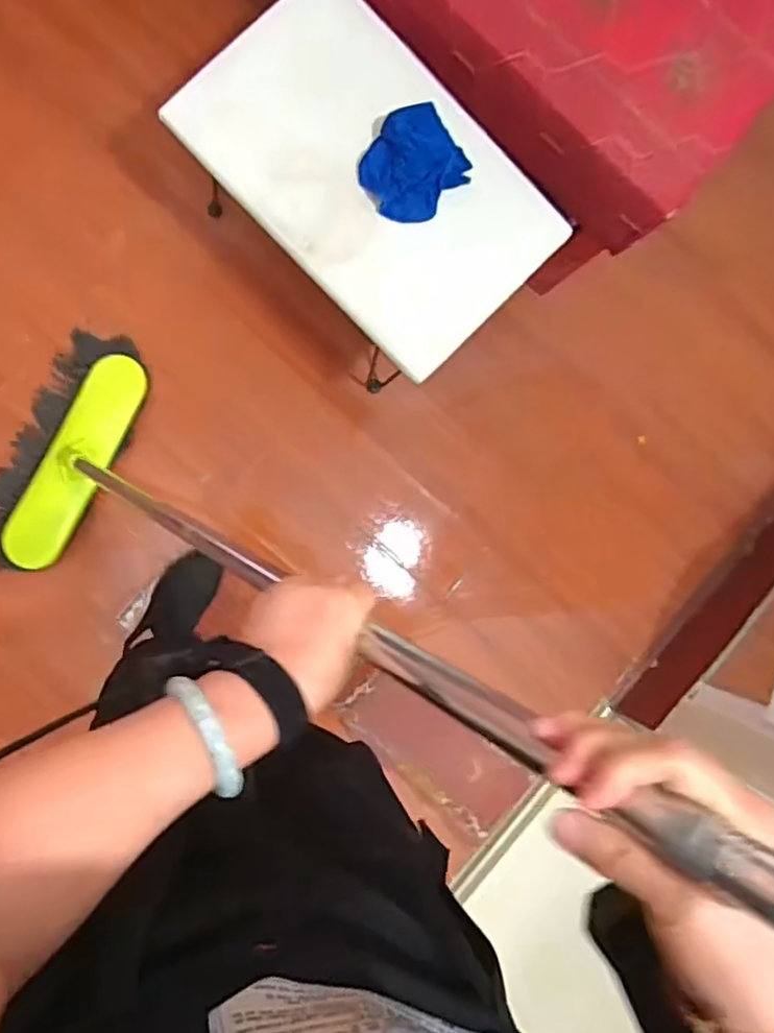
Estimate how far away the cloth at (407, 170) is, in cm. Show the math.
Edge pixels: (378, 123), (436, 212)
True size ≈ 13.7 cm
Size in the image = √((436 − 378)² + (212 − 123)²) = 106 px
Focal length ≈ 680 px
Distance from the camera = focal length × true size ÷ size in the image = 680 × 13.7 ÷ 106 = 87.9 cm
